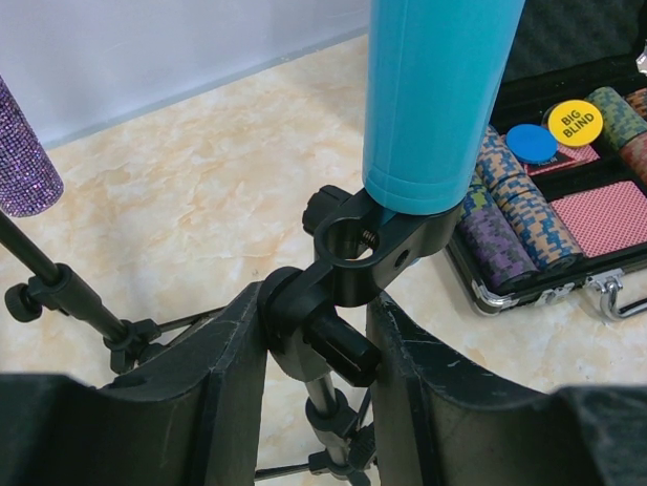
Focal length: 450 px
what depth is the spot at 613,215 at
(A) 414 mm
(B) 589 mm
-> A
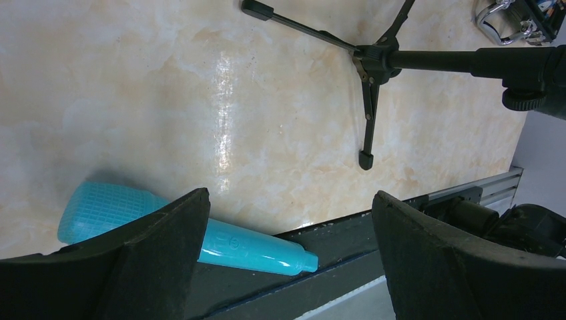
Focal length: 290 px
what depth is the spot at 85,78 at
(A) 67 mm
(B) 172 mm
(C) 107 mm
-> B
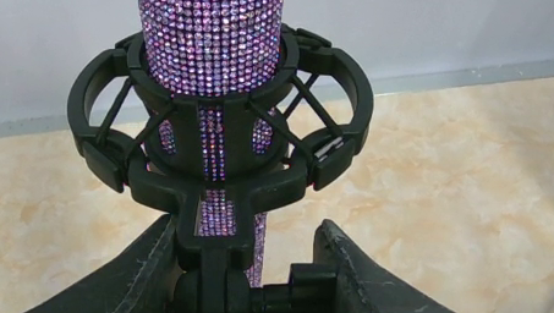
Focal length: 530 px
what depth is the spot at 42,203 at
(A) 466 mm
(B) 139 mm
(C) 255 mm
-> A
